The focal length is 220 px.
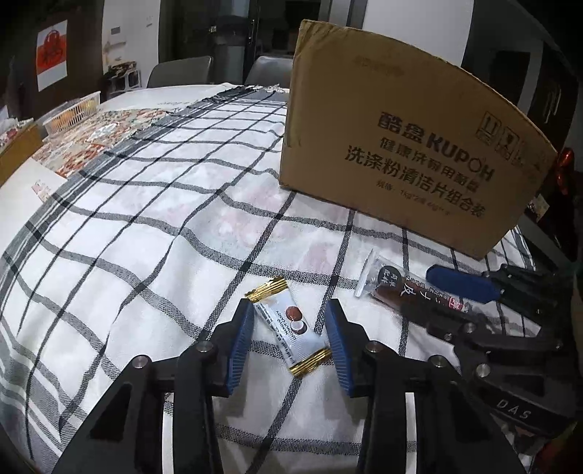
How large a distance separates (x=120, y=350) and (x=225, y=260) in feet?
0.308

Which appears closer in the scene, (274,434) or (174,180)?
(274,434)

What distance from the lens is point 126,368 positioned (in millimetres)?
58

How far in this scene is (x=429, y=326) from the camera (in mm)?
99

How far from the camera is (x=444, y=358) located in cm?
6.5

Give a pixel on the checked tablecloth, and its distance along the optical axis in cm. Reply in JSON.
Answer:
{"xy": [146, 237], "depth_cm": 15.1}

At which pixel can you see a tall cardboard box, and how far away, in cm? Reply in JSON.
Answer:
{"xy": [401, 146], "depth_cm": 13.5}

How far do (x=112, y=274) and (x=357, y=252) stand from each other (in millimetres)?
186

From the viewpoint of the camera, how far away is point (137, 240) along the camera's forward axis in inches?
5.82

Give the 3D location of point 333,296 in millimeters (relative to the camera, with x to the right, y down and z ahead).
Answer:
(28, 31, 139)

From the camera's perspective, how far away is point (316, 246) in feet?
0.539

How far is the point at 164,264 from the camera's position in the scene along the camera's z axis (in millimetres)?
136

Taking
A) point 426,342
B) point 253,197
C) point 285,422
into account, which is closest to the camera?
point 285,422

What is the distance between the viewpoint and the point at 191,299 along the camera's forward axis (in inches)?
4.92

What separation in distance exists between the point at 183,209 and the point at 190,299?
8.7cm

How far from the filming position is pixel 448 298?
12.5 cm

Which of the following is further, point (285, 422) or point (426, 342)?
point (426, 342)

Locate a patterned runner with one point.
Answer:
(98,142)

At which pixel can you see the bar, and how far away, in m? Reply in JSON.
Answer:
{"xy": [390, 284], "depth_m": 0.131}

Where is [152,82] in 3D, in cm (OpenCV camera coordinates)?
(-59.0, -71.5, 63.6)
